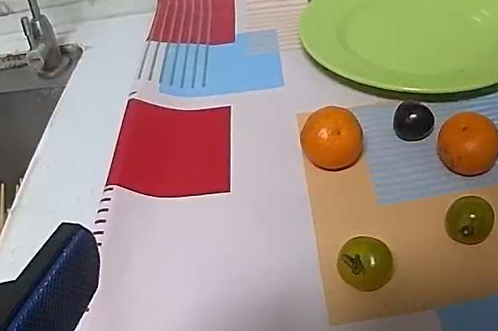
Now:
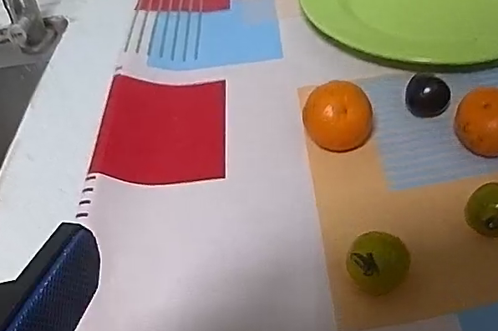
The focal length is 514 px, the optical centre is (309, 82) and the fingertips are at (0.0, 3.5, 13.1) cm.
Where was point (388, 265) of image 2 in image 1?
[374, 265]
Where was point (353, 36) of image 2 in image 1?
[348, 67]
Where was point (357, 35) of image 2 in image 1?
[351, 66]
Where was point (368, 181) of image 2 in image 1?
[358, 195]
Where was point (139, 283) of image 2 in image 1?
[148, 284]
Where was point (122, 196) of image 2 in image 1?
[135, 206]
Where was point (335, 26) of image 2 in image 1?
[331, 58]
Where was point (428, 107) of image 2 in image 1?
[413, 131]
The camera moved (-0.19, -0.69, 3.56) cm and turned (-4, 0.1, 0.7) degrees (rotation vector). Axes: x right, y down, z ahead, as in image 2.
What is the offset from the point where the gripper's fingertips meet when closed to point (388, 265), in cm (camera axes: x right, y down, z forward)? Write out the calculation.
In image 1: (374, 265)
Lens distortion: large, but it has little effect on this depth
Corrected for the turn = (374, 265) rotated by (4, -0.1, -0.7) degrees = (374, 225)
Parallax in y = 225 - 265 = -40 px
Pixels from centre = 225 - 82 = 143 px
Depth = (focal length * move down - pixels from centre * move ahead) / parallax = (514 * (-0.69) - 143 * 3.56) / (-40) = (-354.66 - 509.08) / (-40) = -863.74 / (-40) = 21.6 cm
Right of the camera: about 3.5 cm
Down from the camera: about 8.1 cm
Offset = (right, down, depth) - fingertips = (3.5, 8.1, 21.6) - (0.0, 3.5, 13.1) = (3.5, 4.6, 8.5) cm
Is that point where the fingertips would close? no
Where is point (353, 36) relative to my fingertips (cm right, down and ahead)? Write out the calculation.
In image 1: (348, 67)
Lens distortion: small
Corrected for the turn = (348, 67) rotated by (4, -0.1, -0.7) degrees = (347, 30)
Parallax in x = 347 - 353 = -6 px, too small to triangulate
Depth by eye: about 36.5 cm
Right of the camera = (x - centre x) * depth / focal length = (353 - 309) * 36.5 / 514 = 3.1 cm
Down from the camera = (y - centre y) * depth / focal length = (36 - 82) * 36.5 / 514 = -3.3 cm
Offset = (right, down, depth) - fingertips = (3.1, -3.3, 36.5) - (0.0, 3.5, 13.1) = (3.1, -6.8, 23.4) cm
Is that point where the fingertips would close? no
